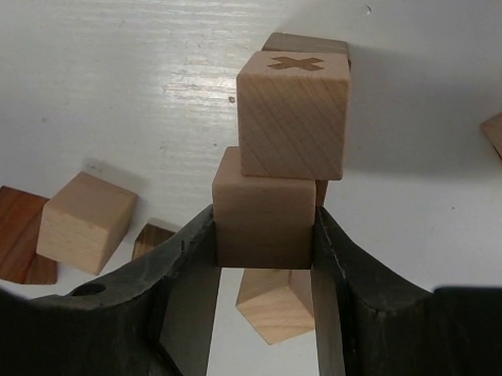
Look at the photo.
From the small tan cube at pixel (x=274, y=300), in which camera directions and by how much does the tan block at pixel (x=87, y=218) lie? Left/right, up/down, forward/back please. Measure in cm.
left 8.0, up 3.8, back 0.9

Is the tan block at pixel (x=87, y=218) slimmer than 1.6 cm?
no

